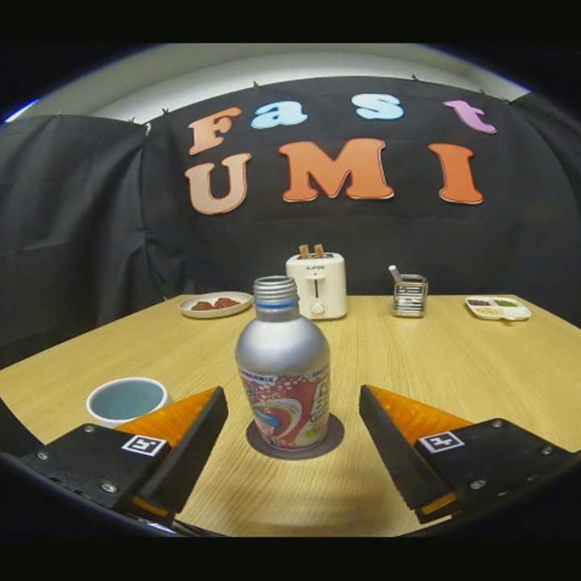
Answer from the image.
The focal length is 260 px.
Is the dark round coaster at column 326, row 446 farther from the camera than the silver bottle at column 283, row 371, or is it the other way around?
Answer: The dark round coaster
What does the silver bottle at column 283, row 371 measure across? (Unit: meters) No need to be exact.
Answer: Approximately 0.07 meters
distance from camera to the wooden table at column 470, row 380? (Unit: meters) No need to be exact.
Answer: Approximately 0.28 meters
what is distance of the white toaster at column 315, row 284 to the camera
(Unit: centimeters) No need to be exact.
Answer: Approximately 62 centimeters
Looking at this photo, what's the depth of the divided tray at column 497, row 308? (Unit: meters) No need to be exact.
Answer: Approximately 0.50 meters
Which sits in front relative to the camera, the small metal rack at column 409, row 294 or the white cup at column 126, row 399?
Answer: The white cup
